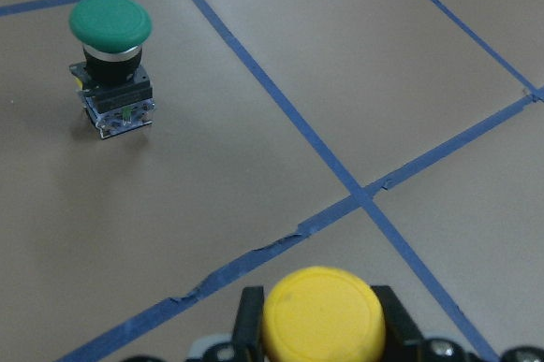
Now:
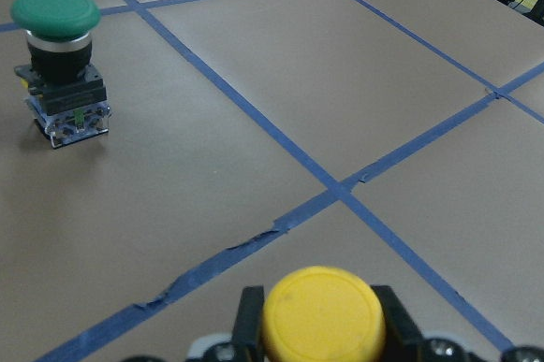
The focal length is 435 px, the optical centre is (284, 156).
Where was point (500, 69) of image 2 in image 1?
[543, 66]
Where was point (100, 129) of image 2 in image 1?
[145, 121]
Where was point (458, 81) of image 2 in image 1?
[497, 80]
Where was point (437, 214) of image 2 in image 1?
[453, 227]
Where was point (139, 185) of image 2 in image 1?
[178, 181]
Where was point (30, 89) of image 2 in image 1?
[84, 90]
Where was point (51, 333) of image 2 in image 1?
[101, 319]
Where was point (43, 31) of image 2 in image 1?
[98, 43]
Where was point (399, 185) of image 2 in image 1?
[420, 194]
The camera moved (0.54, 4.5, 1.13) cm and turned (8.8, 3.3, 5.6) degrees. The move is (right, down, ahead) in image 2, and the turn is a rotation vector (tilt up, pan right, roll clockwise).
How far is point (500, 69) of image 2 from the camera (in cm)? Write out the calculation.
Match in image 1: (543, 66)
Lens distortion: small
With the camera's turn undone = (543, 66) rotated by (-8.8, -3.3, -5.6) degrees = (499, 113)
Disparity in y = 113 - 69 = 44 px
Pixels from centre = 113 - 156 = -43 px
Depth = (focal length × move down - pixels from centre × move ahead) / disparity = (435 × 4.5 - (-43) × 1.13) / 44 = (1957.5 - (-48.59)) / 44 = 2006.09 / 44 = 45.6 cm
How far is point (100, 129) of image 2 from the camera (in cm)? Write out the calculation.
Match in image 1: (145, 121)
Lens distortion: small
With the camera's turn undone = (145, 121) rotated by (-8.8, -3.3, -5.6) degrees = (117, 203)
Disparity in y = 203 - 129 = 74 px
Pixels from centre = 203 - 156 = 47 px
Depth = (focal length × move down - pixels from centre × move ahead) / disparity = (435 × 4.5 - 47 × 1.13) / 74 = (1957.5 - 53.11) / 74 = 1904.39 / 74 = 25.7 cm
